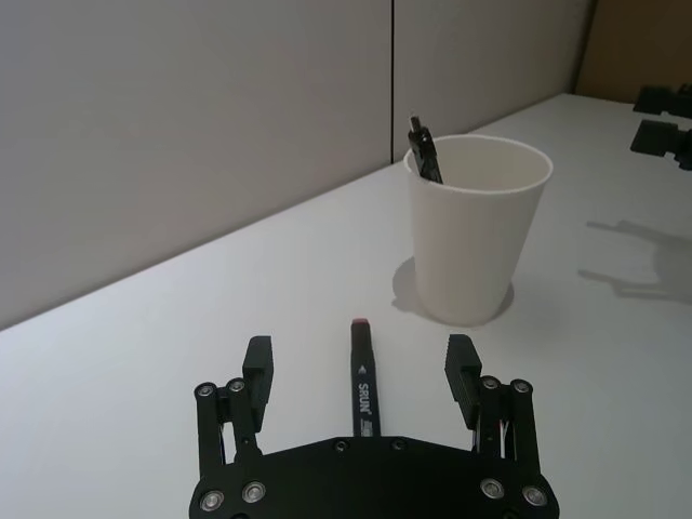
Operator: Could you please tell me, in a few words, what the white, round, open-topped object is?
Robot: A white cup
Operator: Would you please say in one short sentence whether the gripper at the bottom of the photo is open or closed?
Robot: The gripper is open.
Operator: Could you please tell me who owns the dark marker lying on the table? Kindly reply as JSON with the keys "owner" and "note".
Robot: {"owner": null, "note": "The photo can't show who owns the marker."}
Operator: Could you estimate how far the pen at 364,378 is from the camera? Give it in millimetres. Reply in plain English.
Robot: Maybe 248 millimeters.
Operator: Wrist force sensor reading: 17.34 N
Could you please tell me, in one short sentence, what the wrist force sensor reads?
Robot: The wrist force sensor reads 17.34 N.
